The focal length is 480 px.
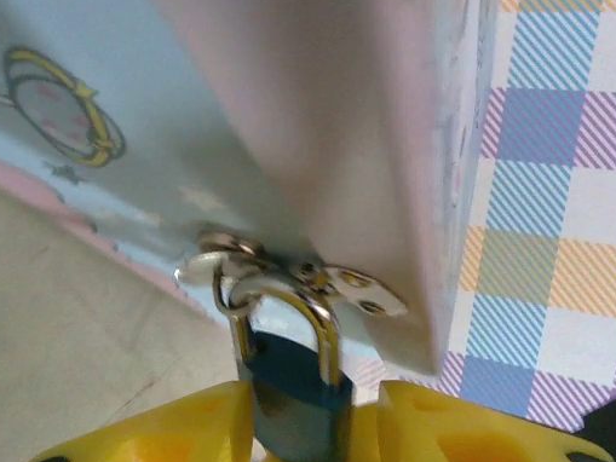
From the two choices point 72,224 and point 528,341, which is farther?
point 528,341

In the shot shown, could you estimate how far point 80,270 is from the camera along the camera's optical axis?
0.11 metres

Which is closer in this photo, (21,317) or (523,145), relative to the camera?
(21,317)

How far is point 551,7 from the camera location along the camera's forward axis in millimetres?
547

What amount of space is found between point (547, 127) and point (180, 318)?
55.3 cm

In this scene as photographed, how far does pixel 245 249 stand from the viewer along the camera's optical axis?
8.3 centimetres

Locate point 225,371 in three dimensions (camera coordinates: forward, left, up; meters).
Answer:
(0.179, 0.031, -0.053)

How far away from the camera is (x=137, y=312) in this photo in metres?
0.13

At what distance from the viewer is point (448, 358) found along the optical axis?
65.1 cm

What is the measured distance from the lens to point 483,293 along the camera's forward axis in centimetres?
62.1

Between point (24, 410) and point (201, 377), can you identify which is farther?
point (201, 377)

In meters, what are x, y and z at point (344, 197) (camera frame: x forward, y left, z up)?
(0.062, -0.005, 0.004)

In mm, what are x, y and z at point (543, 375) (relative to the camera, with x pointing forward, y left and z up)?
(607, -304, -186)

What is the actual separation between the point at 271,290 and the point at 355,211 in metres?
0.02

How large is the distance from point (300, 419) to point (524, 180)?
572mm

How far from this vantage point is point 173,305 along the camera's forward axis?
0.14 m

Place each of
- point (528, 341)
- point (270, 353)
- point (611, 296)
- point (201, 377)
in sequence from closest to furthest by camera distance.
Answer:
point (270, 353) → point (201, 377) → point (611, 296) → point (528, 341)

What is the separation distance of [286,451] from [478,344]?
59.1 cm

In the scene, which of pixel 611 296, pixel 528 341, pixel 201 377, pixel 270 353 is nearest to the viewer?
pixel 270 353

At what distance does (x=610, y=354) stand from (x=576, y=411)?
8.7 cm

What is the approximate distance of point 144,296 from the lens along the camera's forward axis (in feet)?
0.43

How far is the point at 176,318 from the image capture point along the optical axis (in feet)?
0.47

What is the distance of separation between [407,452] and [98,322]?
0.08 metres
